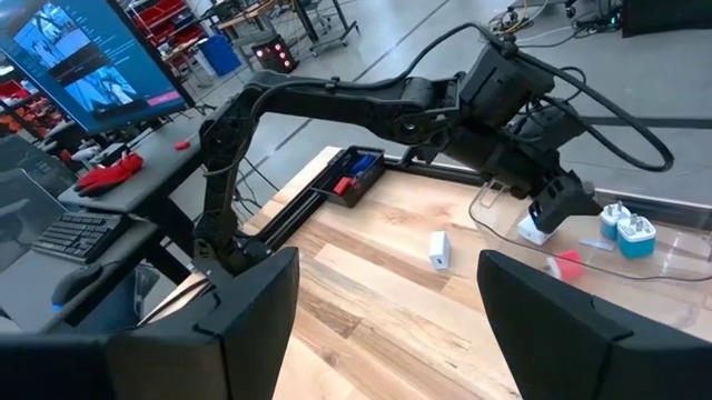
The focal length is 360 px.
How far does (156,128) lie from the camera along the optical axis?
144.1cm

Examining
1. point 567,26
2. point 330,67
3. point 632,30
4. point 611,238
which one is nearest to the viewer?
point 611,238

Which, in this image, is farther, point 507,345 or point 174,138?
point 174,138

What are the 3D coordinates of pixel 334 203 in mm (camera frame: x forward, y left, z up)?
(833, 50, -5)

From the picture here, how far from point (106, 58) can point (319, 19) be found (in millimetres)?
5317

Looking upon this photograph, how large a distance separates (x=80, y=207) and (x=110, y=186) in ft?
0.73

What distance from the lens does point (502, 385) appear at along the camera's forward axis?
42.2cm

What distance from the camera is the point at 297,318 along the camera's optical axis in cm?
62.5

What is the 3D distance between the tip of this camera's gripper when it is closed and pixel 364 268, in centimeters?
54.6

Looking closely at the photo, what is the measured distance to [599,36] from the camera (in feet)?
8.34

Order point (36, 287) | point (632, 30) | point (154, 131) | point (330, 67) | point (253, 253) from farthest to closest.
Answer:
1. point (330, 67)
2. point (632, 30)
3. point (154, 131)
4. point (36, 287)
5. point (253, 253)

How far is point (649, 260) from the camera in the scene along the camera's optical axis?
17.89 inches

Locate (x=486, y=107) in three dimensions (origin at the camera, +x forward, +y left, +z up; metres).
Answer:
(0.374, -0.135, 0.098)

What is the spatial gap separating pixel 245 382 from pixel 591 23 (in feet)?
11.17

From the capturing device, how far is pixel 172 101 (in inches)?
36.42

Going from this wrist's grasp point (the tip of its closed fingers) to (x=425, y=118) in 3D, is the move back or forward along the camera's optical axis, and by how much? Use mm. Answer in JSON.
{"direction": "forward", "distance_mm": 283}

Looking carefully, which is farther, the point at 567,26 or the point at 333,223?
the point at 567,26

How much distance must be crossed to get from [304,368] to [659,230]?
1.735 feet

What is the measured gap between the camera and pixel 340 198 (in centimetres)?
77.0

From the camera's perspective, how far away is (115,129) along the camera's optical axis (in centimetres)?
119.9

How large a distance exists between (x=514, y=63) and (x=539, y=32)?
3175mm

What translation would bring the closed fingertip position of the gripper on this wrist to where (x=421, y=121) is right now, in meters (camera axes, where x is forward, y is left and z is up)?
(0.286, -0.060, 0.106)

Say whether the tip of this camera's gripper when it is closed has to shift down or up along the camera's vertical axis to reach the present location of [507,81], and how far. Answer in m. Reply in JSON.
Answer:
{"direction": "up", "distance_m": 0.136}

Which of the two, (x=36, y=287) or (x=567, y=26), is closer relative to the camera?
(x=36, y=287)

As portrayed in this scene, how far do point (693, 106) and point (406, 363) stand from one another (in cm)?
210.2

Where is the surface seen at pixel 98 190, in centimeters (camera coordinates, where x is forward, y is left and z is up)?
(111.5, 79.8, 3.5)

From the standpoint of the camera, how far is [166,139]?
4.198ft
